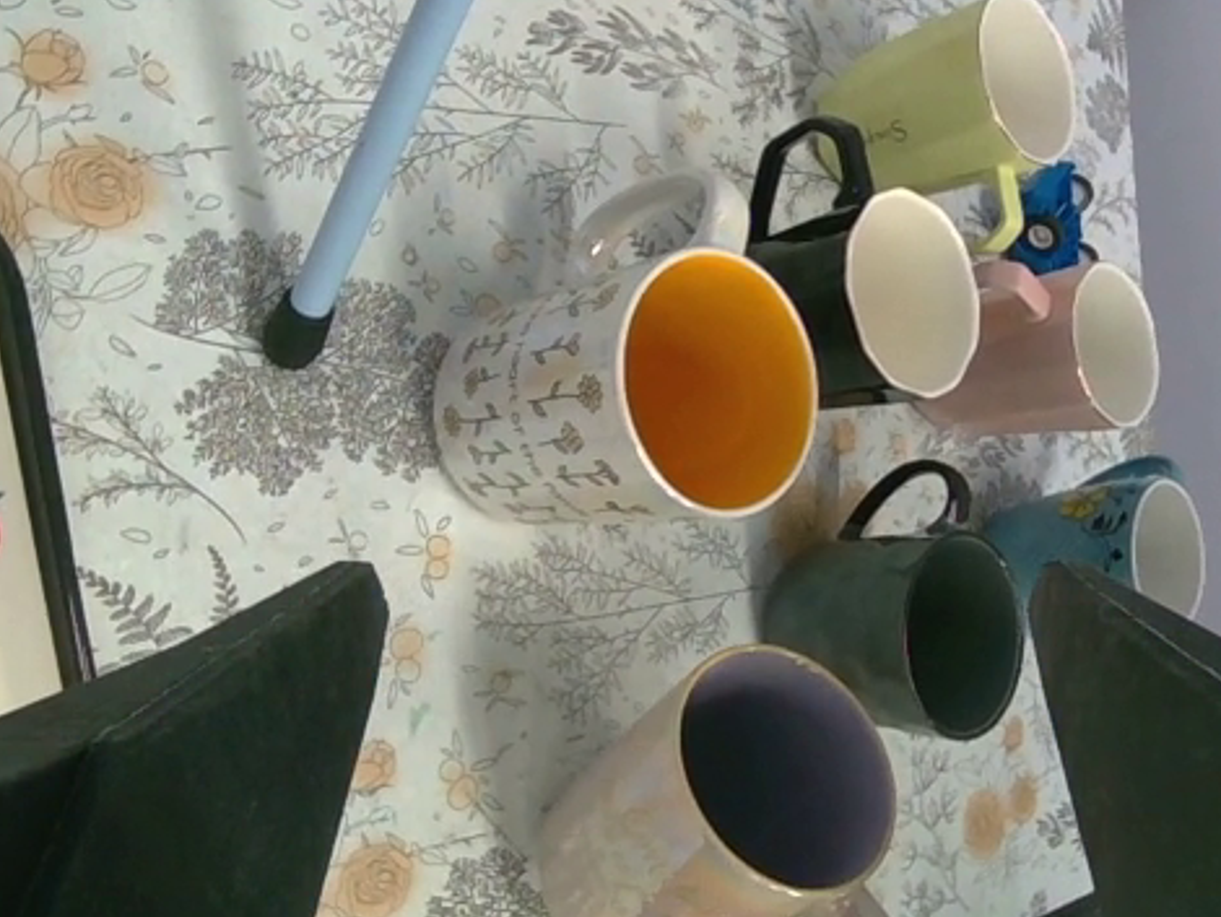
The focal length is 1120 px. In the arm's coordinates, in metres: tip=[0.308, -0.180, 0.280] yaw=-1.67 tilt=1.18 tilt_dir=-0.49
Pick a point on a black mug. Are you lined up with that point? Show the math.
Black mug: pixel (866, 263)
Spot straight below the gripper: (123, 585)
Error right in the image: about 0.220 m
Error up in the image: about 0.124 m
Image right, in the arm's axes = (cos(yaw), sin(yaw)) = (cos(-1.67), sin(-1.67)) = (-0.099, -0.995)
Image up, in the arm's axes = (-sin(yaw), cos(yaw)) = (0.995, -0.099)
Move = error right * image right + error up * image up = 0.220 * (-0.099, -0.995) + 0.124 * (0.995, -0.099) = (0.102, -0.231) m
Goal = tip + move = (0.308, -0.180) + (0.102, -0.231) = (0.410, -0.411) m
Distance to move = sqrt(0.102^2 + (-0.231)^2) = 0.253 m
Lined up (within 0.02 m)? 0.253 >= 0.02, so no
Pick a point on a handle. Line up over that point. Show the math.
Handle: pixel (913, 471)
Spot straight below the gripper: (123, 585)
Error right in the image: about 0.321 m
Error up in the image: about 0.057 m
Image right, in the arm's axes = (cos(yaw), sin(yaw)) = (cos(-1.67), sin(-1.67)) = (-0.099, -0.995)
Image up, in the arm's axes = (-sin(yaw), cos(yaw)) = (0.995, -0.099)
Move = error right * image right + error up * image up = 0.321 * (-0.099, -0.995) + 0.057 * (0.995, -0.099) = (0.025, -0.325) m
Goal = tip + move = (0.308, -0.180) + (0.025, -0.325) = (0.333, -0.505) m
Distance to move = sqrt(0.025^2 + (-0.325)^2) = 0.326 m
Lined up already (within 0.02 m)? 0.326 >= 0.02, so no
